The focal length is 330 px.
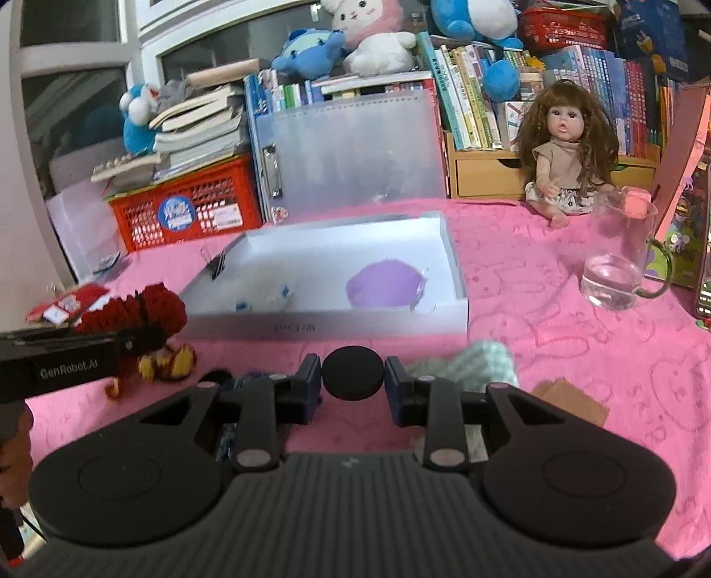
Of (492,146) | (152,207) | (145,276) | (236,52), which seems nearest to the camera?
(145,276)

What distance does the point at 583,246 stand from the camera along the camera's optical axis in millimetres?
366

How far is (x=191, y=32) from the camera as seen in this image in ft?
2.049

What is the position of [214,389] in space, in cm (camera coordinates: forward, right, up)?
(8.5, -3.9, -3.0)

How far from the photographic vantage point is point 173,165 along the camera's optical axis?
0.572 m

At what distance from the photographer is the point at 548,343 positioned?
0.238m

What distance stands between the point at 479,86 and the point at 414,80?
13.7cm

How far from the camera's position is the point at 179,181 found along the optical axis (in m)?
0.586

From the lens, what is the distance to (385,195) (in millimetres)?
584

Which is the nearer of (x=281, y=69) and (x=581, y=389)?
(x=581, y=389)

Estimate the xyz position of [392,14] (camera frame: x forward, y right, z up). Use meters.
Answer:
(0.503, 0.083, 0.546)

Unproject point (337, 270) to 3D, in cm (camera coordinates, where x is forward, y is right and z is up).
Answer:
(40.2, -1.7, 1.6)

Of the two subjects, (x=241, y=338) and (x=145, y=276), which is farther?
(x=145, y=276)

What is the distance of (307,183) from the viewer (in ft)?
1.915

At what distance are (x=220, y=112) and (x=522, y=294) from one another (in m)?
0.572

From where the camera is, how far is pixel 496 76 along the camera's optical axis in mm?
474

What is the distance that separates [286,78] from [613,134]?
1.993 ft

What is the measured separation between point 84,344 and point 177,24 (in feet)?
3.136

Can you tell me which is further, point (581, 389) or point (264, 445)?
point (581, 389)

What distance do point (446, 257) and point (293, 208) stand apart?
31.7cm

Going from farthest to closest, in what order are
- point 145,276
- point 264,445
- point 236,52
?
point 236,52 → point 145,276 → point 264,445

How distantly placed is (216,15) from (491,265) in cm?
89.1

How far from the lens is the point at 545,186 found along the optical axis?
413 millimetres
